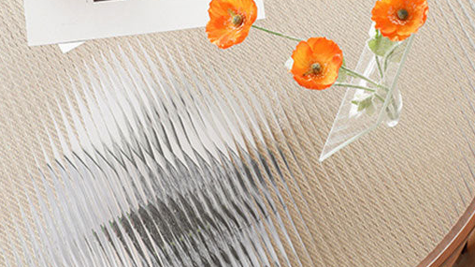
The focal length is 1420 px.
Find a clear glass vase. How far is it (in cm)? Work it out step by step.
Pixel: (369, 93)
Opposite edges: (323, 159), (411, 35)
Span in the image = √((411 − 323)² + (159 − 35)²) = 152 px
Physical span ≈ 17.0 cm
Distance from the camera = focal length × physical span ÷ span in the image = 1420 × 17.0 ÷ 152 = 158.8 cm
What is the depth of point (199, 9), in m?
1.66
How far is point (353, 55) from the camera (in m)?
1.65
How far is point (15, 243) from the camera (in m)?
1.57
